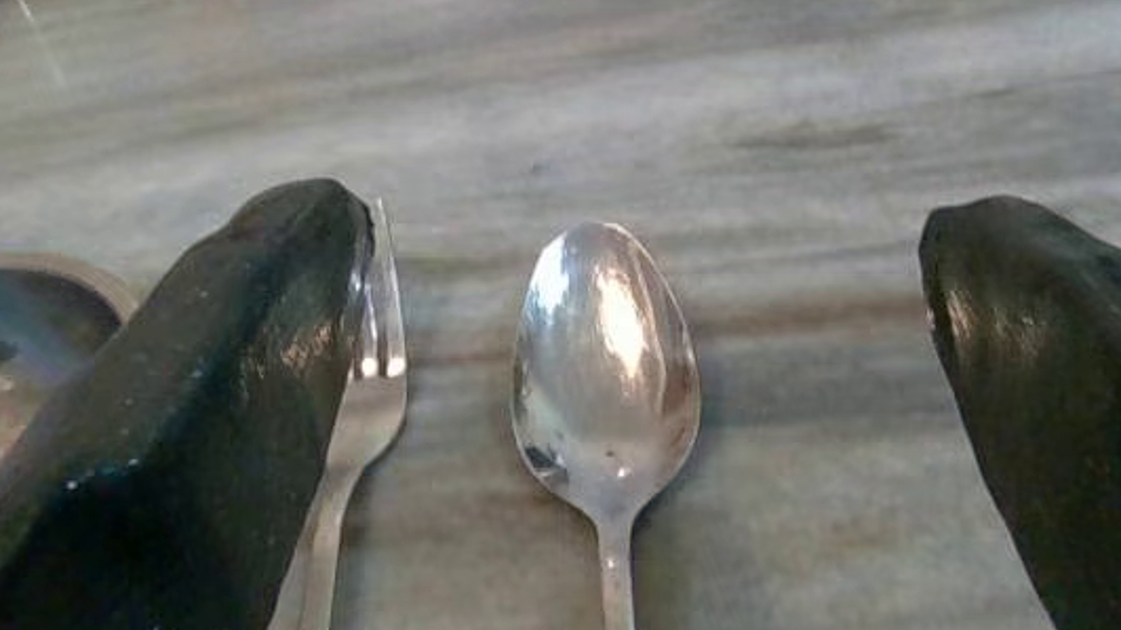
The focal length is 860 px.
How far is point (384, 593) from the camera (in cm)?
15.8
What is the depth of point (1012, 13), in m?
0.290
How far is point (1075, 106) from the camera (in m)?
0.242
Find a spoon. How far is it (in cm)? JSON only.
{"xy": [607, 371], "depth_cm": 17.2}
